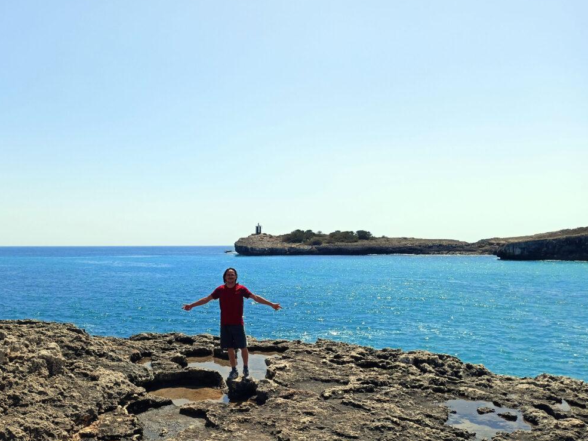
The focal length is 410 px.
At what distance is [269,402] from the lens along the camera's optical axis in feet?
28.7

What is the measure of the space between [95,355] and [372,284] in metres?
49.0

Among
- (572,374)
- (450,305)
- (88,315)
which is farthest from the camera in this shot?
(450,305)

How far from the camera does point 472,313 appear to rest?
110 feet

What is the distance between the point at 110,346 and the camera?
1242 cm

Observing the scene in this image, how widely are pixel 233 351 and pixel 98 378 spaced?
10.2ft

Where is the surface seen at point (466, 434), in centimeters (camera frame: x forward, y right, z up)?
(764, 322, -401)

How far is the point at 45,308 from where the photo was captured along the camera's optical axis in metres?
35.2

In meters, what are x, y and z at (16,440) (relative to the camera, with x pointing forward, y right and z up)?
(6.65, -4.51, -3.57)

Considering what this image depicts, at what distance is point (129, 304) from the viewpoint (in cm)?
3725

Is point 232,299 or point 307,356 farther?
point 307,356

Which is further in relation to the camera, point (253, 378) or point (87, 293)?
point (87, 293)

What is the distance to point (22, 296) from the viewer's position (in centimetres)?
4264

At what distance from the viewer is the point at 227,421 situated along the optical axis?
25.7 feet

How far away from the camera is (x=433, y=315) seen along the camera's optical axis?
32324 mm

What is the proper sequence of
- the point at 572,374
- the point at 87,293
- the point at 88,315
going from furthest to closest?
the point at 87,293 > the point at 88,315 > the point at 572,374

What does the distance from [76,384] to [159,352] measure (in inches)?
166

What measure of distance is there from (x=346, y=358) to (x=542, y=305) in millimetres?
33748

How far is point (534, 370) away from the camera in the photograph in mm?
17826

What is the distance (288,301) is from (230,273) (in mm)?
30499

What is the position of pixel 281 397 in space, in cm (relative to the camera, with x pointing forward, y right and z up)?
(899, -28, -390)

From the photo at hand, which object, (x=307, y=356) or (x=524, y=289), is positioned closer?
(x=307, y=356)

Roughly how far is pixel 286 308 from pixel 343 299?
376 inches
